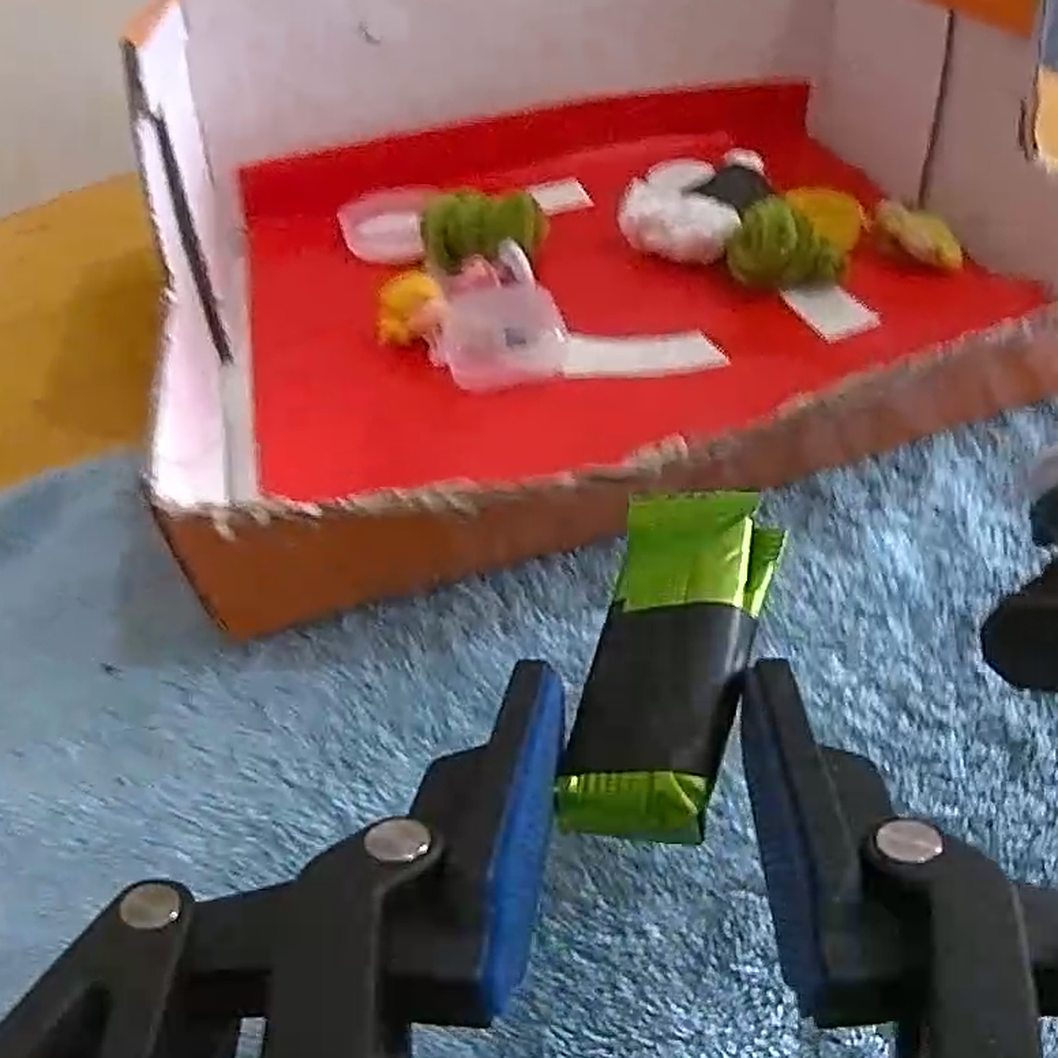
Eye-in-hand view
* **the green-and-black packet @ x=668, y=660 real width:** 21 mm
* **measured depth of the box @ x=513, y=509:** 157 mm
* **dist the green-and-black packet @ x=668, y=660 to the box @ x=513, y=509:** 52 mm
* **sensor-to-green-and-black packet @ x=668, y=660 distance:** 120 mm
